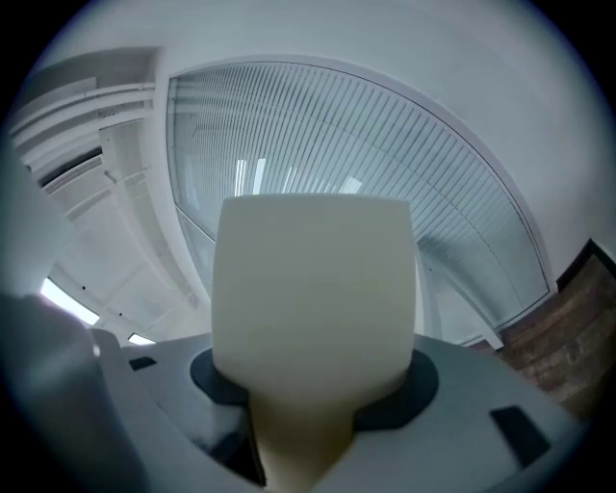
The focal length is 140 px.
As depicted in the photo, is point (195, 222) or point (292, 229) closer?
point (292, 229)

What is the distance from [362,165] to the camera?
0.35 meters

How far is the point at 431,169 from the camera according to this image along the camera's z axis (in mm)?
273

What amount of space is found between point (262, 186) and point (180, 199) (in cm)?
112.6

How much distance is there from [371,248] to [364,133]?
0.40 m

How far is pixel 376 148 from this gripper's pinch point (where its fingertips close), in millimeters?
410

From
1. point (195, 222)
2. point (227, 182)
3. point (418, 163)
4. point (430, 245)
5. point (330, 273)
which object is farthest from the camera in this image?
point (195, 222)

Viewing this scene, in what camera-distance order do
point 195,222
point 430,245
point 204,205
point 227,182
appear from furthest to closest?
point 195,222 > point 204,205 > point 227,182 > point 430,245

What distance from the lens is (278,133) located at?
39.8cm

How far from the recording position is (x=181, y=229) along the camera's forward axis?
1.29m

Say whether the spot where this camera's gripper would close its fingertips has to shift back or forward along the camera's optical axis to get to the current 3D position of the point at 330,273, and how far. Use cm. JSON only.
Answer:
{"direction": "back", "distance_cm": 4.7}

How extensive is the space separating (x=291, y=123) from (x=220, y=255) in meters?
0.49

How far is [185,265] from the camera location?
206.0 cm

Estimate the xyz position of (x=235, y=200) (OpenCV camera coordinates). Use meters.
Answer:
(-0.037, -0.023, 0.066)

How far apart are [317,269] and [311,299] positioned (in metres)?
0.01

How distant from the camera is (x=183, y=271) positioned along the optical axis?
249.5 cm

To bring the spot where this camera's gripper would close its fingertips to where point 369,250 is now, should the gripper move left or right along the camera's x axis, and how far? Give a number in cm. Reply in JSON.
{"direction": "right", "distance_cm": 3.3}

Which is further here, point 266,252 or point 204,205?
point 204,205

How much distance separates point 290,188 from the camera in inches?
19.54

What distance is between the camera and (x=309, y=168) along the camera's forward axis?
1.401 ft

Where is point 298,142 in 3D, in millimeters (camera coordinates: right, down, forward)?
(-32, -322, 393)

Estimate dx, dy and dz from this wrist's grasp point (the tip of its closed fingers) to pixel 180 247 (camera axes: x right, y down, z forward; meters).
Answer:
(-1.858, -0.045, 1.597)

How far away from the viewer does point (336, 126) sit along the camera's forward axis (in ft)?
1.06

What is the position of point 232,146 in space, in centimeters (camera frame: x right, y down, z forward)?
(-32.7, -42.7, 50.4)

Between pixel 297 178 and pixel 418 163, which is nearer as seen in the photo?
pixel 418 163

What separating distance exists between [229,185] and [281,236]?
2.451ft

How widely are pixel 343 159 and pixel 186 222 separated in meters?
1.60
